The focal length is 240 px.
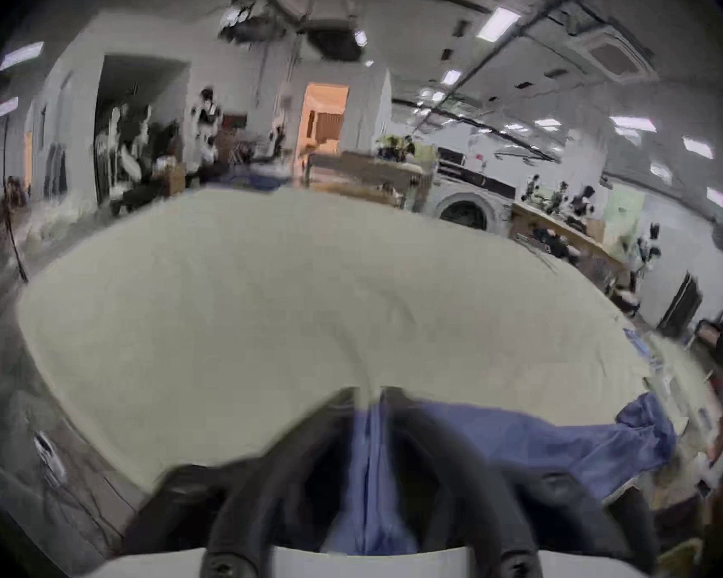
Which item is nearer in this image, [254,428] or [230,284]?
[254,428]

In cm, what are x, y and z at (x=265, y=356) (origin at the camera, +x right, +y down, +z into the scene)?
(-10.7, 7.5, 24.6)

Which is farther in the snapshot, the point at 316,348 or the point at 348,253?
the point at 348,253

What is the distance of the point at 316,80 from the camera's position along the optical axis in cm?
445.9

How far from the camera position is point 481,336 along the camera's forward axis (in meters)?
0.363

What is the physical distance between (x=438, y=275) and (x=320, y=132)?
6.457 meters

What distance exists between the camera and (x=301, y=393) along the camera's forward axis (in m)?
0.221

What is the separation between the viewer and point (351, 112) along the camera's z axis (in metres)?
4.906

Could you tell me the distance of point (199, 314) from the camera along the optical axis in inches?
10.42

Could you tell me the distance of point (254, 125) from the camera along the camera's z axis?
4.519m

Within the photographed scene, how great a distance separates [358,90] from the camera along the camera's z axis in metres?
4.554

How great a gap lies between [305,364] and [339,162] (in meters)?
1.519

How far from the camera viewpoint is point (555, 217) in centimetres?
405.5

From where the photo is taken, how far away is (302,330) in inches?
11.51

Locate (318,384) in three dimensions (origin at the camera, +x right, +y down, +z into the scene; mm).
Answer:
(-45, 100, 235)

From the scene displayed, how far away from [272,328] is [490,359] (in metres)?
0.315

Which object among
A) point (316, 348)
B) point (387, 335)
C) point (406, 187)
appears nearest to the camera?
point (316, 348)

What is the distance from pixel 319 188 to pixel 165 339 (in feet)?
5.483

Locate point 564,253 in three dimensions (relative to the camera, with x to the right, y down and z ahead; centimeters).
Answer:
(361.6, -61.7, 321.4)

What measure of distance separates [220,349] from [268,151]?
3818 mm

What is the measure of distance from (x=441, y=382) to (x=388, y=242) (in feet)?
1.326

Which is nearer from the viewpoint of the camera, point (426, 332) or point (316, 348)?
point (316, 348)

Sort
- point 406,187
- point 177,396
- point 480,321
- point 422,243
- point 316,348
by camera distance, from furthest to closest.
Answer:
point 406,187 > point 422,243 > point 480,321 > point 316,348 > point 177,396
